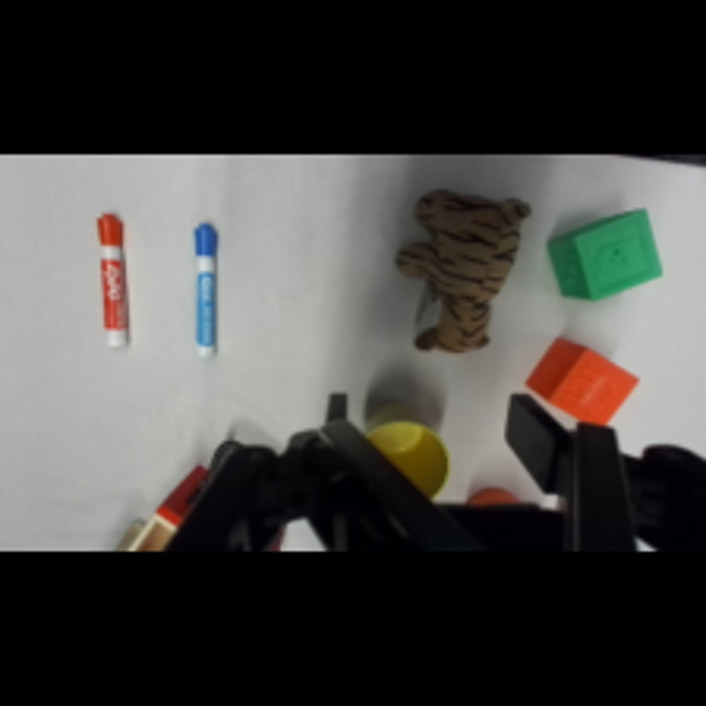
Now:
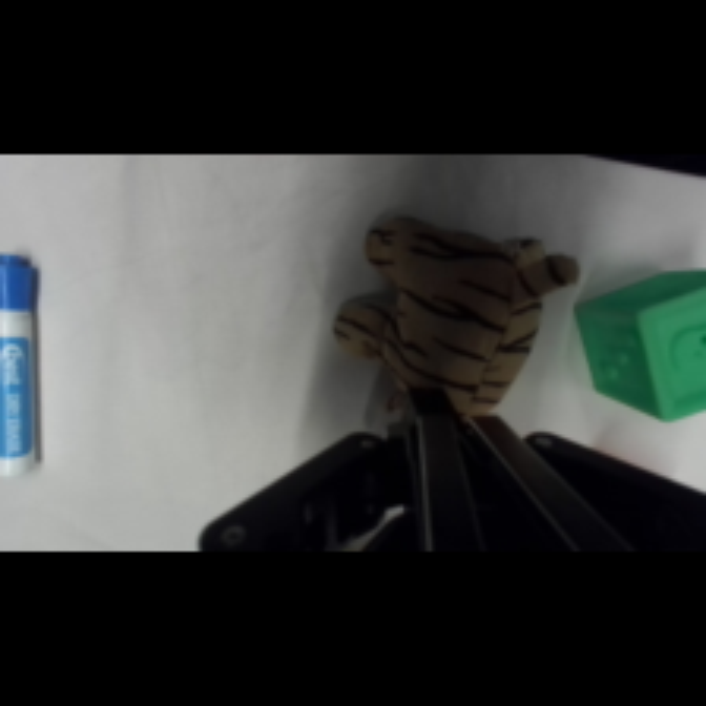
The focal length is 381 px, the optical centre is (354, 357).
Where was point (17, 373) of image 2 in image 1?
[209, 294]
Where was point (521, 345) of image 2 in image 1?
[507, 256]
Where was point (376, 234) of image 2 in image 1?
[423, 201]
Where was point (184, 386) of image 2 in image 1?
[303, 301]
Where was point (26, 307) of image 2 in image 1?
[212, 254]
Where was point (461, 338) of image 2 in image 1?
[473, 252]
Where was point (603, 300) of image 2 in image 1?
[562, 237]
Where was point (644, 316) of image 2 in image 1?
[579, 239]
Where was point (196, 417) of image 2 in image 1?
[311, 321]
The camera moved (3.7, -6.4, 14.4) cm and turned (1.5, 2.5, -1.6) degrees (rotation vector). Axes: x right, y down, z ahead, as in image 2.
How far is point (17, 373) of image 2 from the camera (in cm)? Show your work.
Same point in image 1: (209, 294)
Lens distortion: small
Corrected for the turn = (209, 294) rotated by (-1.5, -2.5, 1.6) degrees = (192, 299)
Shift in x = 192 - 17 = 175 px
Pixels from centre = 192 - 354 = -162 px
Depth = (focal length × move right - pixels from centre × move ahead) / shift = (381 × 3.7 - (-162) × 14.4) / 175 = (1409.7 - (-2332.8)) / 175 = 3742.5 / 175 = 21.4 cm
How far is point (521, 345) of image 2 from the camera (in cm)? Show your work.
Same point in image 1: (507, 256)
Lens distortion: small
Corrected for the turn = (507, 256) rotated by (-1.5, -2.5, 1.6) degrees = (490, 272)
Shift in y = 272 - 345 = -73 px
Pixels from centre = 272 - 357 = -85 px
Depth = (focal length × move down - pixels from centre × move ahead) / shift = (381 × (-6.4) - (-85) × 14.4) / (-73) = (-2438.4 - (-1224)) / (-73) = -1214.4 / (-73) = 16.6 cm
